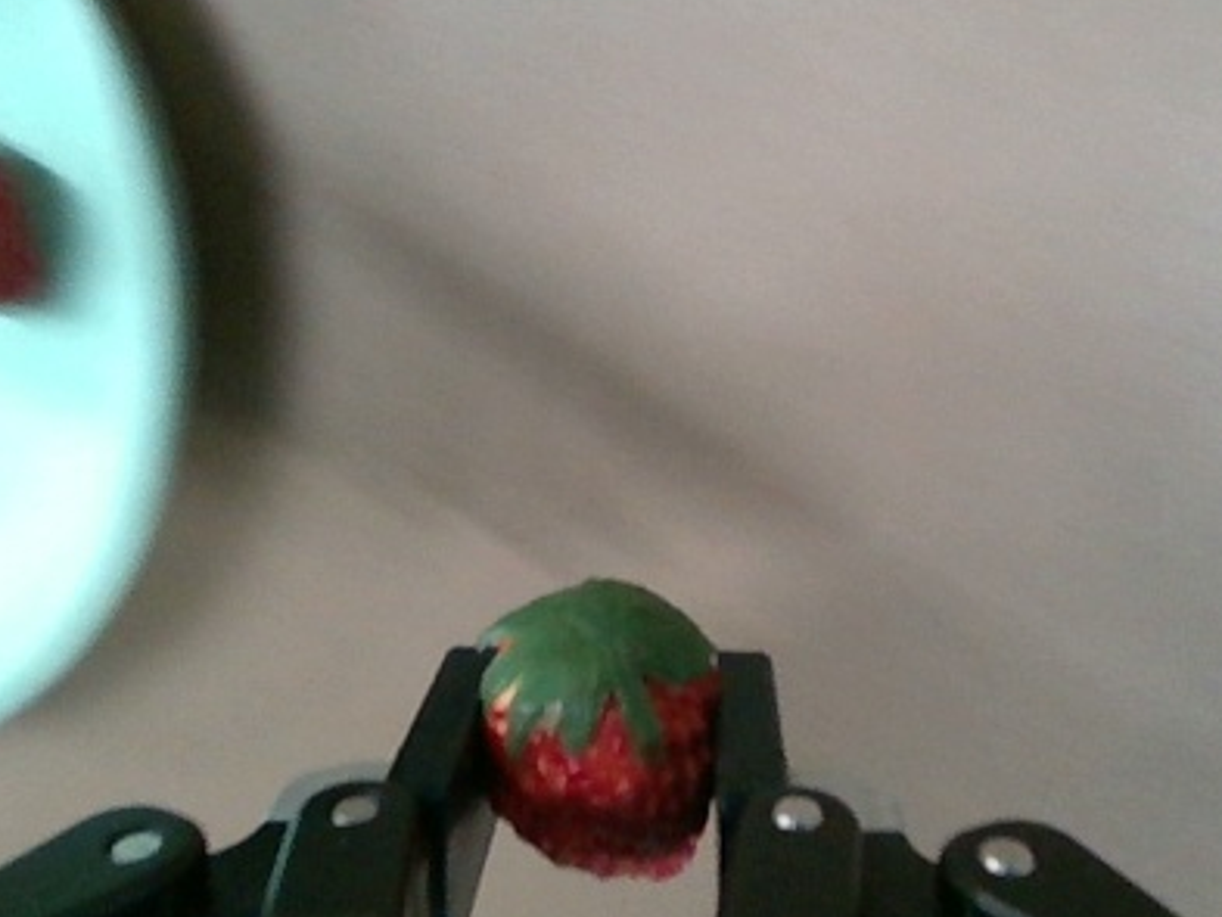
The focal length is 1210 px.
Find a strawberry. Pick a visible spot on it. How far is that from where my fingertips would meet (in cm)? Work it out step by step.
Where the fingertips would meet: pixel (605, 767), depth: about 16.4 cm
Strawberry: pixel (595, 747), depth: about 13.3 cm
Ahead = object depth - fingertip depth = 13.3 - 16.4 = -3.1 cm
Right of the fingertips: about 0.1 cm
Down from the fingertips: about -1.4 cm
Straight-line distance = sqrt(ahead^2 + right^2 + down^2) = sqrt((-3.1)^2 + 0.1^2 + (-1.4)^2) = 3.4 cm
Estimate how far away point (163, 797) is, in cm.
24.5
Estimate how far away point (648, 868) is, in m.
0.14
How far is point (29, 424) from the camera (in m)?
0.23
